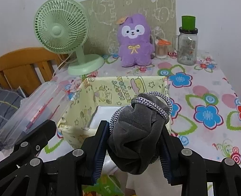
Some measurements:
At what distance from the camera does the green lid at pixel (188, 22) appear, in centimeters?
41.3 cm
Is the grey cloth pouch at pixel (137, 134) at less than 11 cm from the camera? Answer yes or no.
yes
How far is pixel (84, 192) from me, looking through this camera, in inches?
8.3 in
